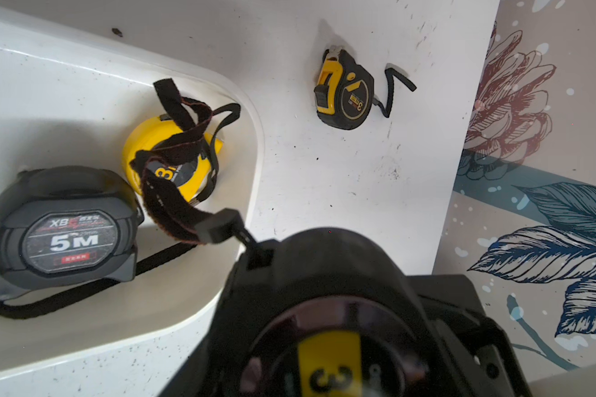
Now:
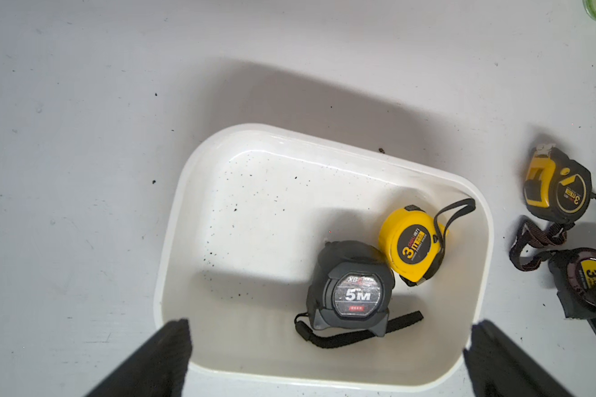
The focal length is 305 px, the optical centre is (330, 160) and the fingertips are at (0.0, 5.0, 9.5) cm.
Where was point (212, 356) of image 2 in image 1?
out of view
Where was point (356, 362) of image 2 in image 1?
[92, 320]
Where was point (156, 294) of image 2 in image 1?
out of view
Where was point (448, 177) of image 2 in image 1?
[208, 77]
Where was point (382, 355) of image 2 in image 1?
[136, 299]
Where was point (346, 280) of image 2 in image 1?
[44, 225]
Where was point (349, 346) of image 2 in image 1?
[78, 303]
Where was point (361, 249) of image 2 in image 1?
[79, 179]
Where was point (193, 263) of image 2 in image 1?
out of view
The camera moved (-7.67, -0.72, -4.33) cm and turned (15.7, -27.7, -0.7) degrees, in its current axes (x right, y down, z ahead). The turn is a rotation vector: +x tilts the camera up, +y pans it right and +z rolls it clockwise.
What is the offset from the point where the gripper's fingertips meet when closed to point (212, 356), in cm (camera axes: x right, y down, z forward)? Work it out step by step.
Same point in image 1: out of view, so can't triangulate
Depth by eye ≈ 21.4 cm
Right of the camera ≈ -8.3 cm
Down from the camera ≈ 12.9 cm
From the fingertips = (right, down, depth) - fingertips = (-8.3, 12.9, 21.4) - (0.0, 5.0, 9.5) = (-8.3, 7.9, 11.9) cm
Between the fingers? no
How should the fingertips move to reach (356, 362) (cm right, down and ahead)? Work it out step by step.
Same point in image 1: (92, 320)
Lens distortion: small
Corrected for the turn = (92, 320) rotated by (-15.7, 27.7, 0.7) degrees = (252, 390)
Parallax in x = 252 - 356 = -104 px
Pixels from centre = 252 - 330 = -78 px
Depth = (focal length * move right - pixels from centre * move ahead) / parallax = (305 * (-7.67) - (-78) * (-4.33)) / (-104) = (-2339.35 - 337.74) / (-104) = -2677.09 / (-104) = 25.7 cm
Right of the camera ≈ 2.2 cm
Down from the camera ≈ 15.9 cm
From the fingertips = (right, down, depth) - fingertips = (2.2, 15.9, 25.7) - (0.0, 5.0, 9.5) = (2.2, 10.9, 16.2) cm
Between the fingers? no
